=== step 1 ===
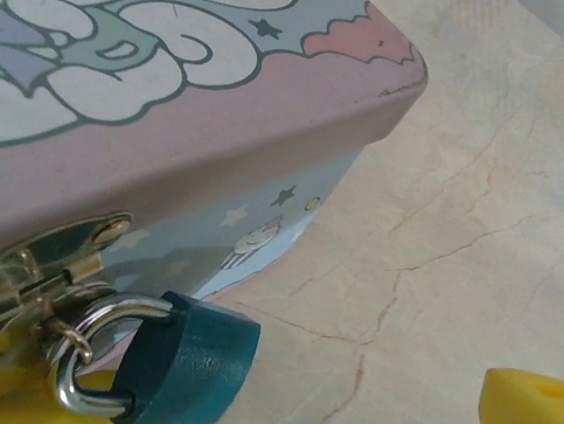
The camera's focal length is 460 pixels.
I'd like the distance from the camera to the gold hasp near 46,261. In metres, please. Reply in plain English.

Depth: 0.058 m.

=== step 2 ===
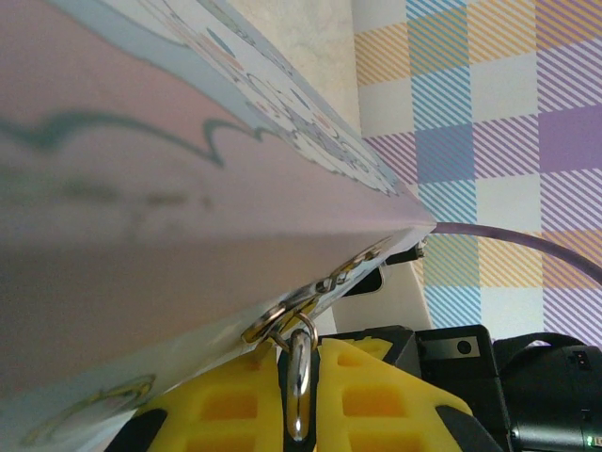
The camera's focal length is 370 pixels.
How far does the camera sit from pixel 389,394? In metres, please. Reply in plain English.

Its depth is about 0.070 m.

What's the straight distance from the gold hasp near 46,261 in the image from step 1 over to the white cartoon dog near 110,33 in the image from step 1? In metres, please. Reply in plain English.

About 0.034 m apart.

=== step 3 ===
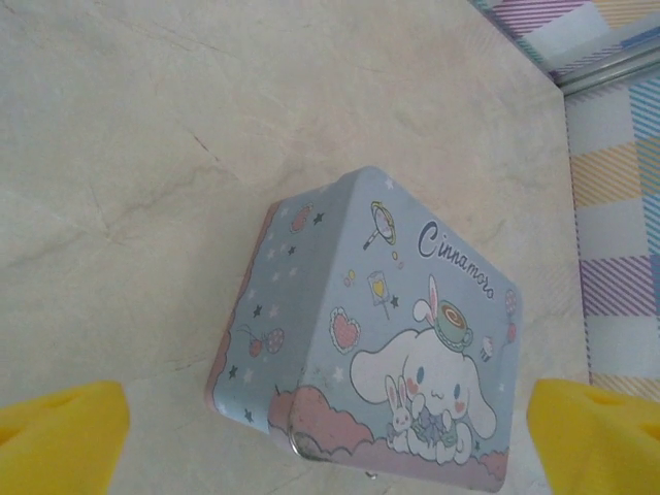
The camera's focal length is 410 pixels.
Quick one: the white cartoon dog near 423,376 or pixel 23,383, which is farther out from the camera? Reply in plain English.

It would be the white cartoon dog near 423,376.

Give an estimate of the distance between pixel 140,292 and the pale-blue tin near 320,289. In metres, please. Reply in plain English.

About 0.086 m apart.

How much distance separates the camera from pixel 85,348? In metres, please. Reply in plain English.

About 0.169 m from the camera.

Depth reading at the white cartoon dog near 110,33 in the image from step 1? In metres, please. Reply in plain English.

0.067 m, roughly.

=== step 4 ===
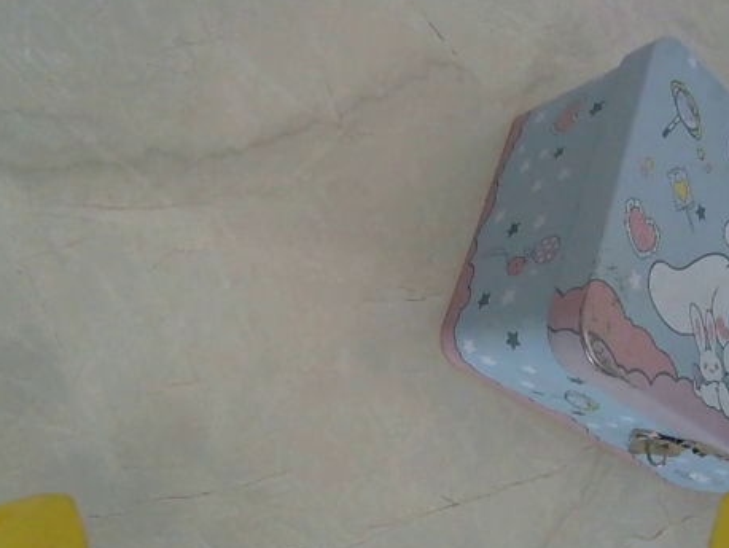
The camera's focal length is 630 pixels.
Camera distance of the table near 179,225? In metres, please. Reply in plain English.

That's 0.202 m.

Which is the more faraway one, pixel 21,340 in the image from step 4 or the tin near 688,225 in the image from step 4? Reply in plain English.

The tin near 688,225 in the image from step 4 lies farther out.

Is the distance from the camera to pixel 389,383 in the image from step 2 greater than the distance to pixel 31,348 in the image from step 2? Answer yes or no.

Yes

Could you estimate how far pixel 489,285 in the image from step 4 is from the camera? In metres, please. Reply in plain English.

0.231 m from the camera.

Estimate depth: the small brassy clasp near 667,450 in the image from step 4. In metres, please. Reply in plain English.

Around 0.230 m.

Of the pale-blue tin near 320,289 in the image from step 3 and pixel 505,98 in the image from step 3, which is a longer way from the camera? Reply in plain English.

I'd go with pixel 505,98 in the image from step 3.

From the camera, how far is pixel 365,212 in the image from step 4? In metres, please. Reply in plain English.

The camera is 0.236 m from pixel 365,212 in the image from step 4.

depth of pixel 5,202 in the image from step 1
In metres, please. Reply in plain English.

Approximately 0.048 m.

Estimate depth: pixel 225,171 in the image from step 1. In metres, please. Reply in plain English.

Roughly 0.069 m.

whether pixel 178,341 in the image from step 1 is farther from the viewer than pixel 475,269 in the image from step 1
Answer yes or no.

No

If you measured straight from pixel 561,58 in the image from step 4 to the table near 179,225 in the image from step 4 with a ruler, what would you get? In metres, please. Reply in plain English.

Best guess: 0.205 m.

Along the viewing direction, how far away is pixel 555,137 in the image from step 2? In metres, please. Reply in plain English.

0.535 m from the camera.

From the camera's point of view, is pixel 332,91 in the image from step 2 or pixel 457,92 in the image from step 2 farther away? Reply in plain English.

It's pixel 457,92 in the image from step 2.

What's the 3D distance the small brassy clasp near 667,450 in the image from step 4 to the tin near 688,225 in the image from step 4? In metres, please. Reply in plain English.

They're about 0.086 m apart.

